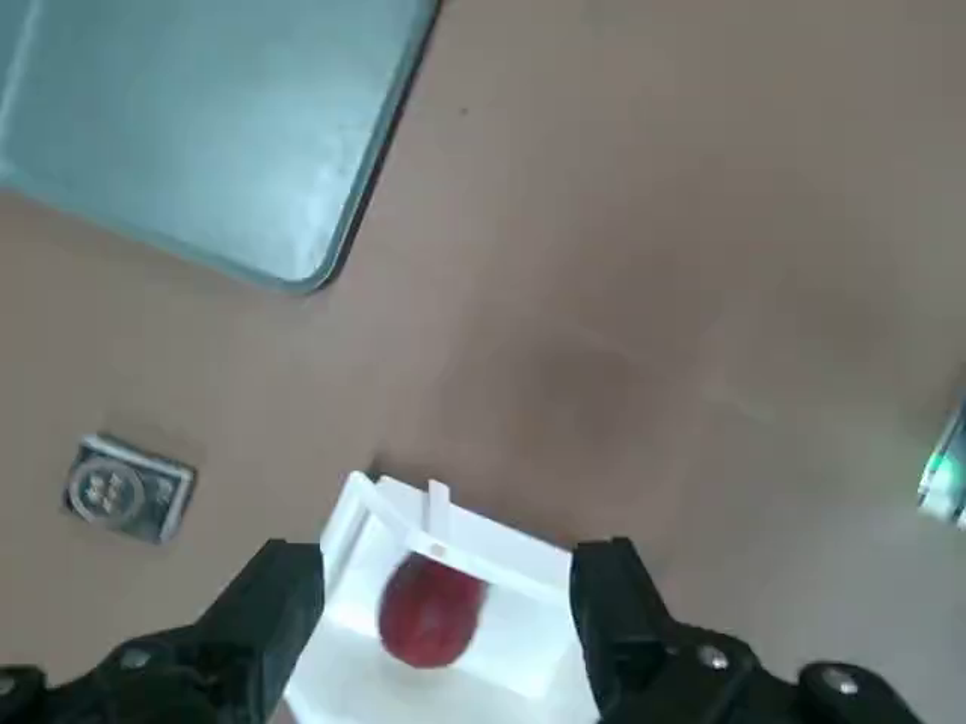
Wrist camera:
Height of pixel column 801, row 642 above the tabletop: 0.0 centimeters
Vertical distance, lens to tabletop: 43.7 centimeters
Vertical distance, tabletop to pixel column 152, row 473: 2.2 centimeters
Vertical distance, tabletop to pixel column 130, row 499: 2.4 centimeters
